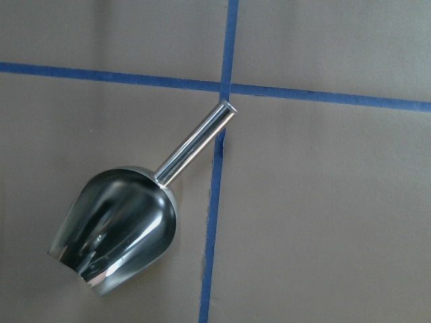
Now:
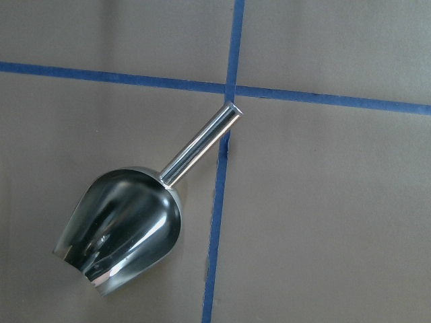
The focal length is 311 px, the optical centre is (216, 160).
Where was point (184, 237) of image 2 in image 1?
[180, 237]
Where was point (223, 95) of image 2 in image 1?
[218, 93]
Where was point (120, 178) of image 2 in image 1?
[114, 178]
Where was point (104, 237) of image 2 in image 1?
[100, 236]
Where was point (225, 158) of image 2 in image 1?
[220, 157]
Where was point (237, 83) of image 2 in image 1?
[232, 81]
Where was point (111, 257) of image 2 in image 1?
[107, 257]
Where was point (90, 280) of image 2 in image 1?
[86, 280]
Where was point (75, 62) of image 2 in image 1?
[68, 61]
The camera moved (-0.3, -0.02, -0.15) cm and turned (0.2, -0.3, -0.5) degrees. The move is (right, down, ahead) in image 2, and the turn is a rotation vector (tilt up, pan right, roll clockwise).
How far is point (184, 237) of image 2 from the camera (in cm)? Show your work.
Match in image 1: (180, 237)
Lens distortion: small
Without the rotation = (180, 237) rotated by (-0.2, 0.3, 0.5) degrees = (181, 238)
Shift in x = 181 - 184 = -3 px, too small to triangulate
Depth by eye ≈ 33.5 cm
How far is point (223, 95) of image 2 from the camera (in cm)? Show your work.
Match in image 1: (218, 93)
Lens distortion: small
Without the rotation = (218, 93) rotated by (-0.2, 0.3, 0.5) degrees = (220, 94)
Shift in x = 220 - 223 = -3 px, too small to triangulate
Depth by eye ≈ 32.3 cm
